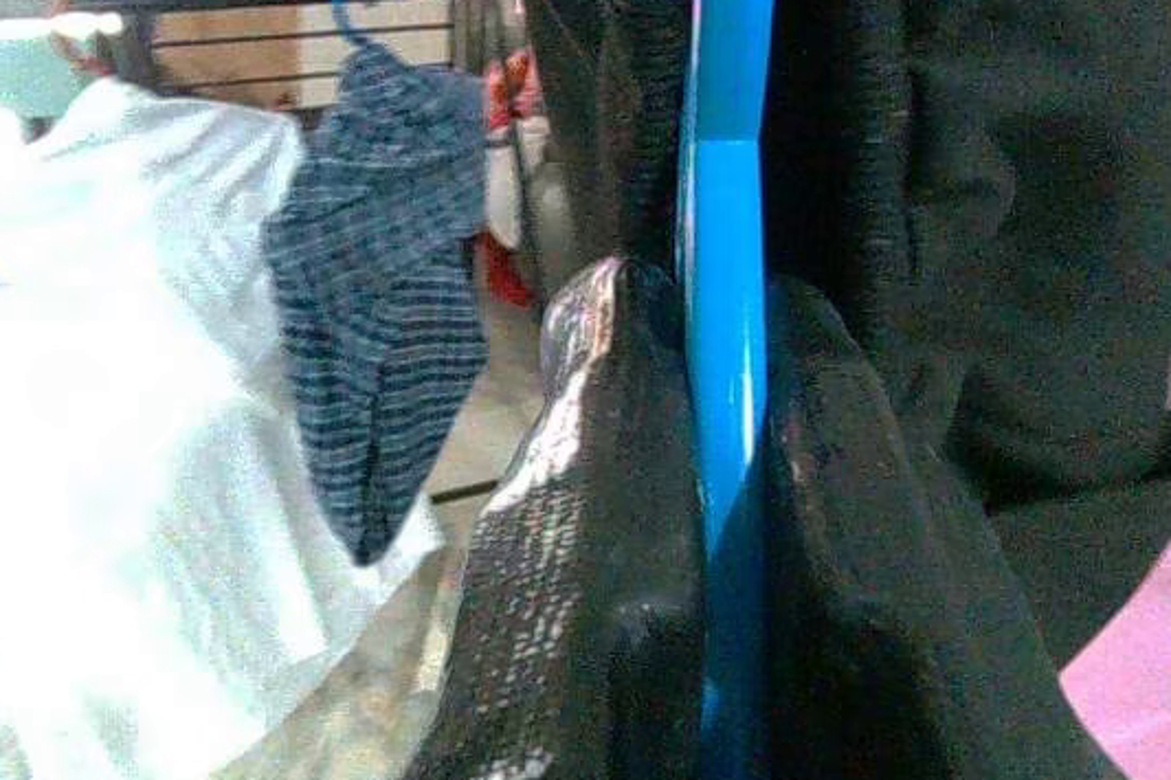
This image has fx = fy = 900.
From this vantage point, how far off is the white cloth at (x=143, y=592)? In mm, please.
I'd estimate 696 mm.

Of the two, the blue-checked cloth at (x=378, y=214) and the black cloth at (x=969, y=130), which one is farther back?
The blue-checked cloth, I'd say.

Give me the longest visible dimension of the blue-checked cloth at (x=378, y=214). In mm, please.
Maybe 462 mm.

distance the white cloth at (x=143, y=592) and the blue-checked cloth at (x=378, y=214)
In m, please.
I'd say 0.348 m.

